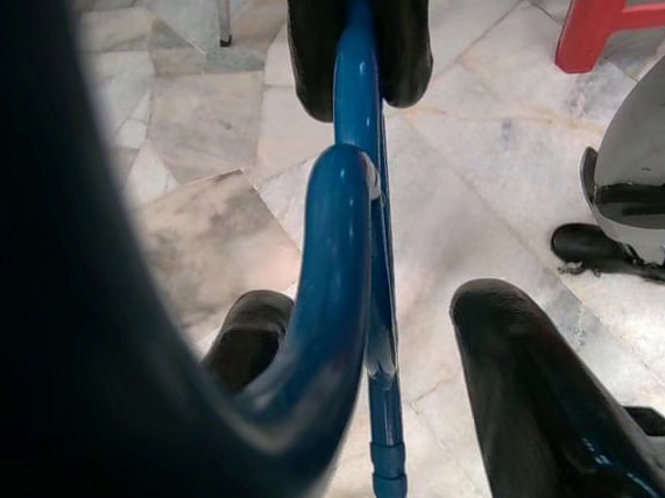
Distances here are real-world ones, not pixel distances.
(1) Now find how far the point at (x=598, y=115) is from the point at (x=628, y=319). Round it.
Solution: Approximately 34 cm
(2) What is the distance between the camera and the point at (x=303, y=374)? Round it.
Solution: Approximately 6 cm
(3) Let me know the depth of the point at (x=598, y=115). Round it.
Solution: Approximately 79 cm
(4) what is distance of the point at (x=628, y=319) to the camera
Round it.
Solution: Approximately 70 cm
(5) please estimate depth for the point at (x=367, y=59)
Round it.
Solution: Approximately 8 cm
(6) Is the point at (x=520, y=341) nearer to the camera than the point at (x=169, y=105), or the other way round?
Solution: The point at (x=520, y=341)
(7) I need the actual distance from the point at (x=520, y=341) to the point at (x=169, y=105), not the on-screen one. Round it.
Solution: Approximately 118 cm
